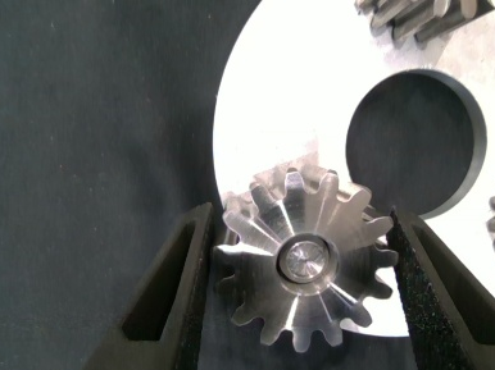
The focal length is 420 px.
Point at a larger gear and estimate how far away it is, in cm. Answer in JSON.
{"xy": [307, 256], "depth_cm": 10.5}
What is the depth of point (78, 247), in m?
0.143
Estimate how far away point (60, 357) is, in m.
0.149
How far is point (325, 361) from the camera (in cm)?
16.4
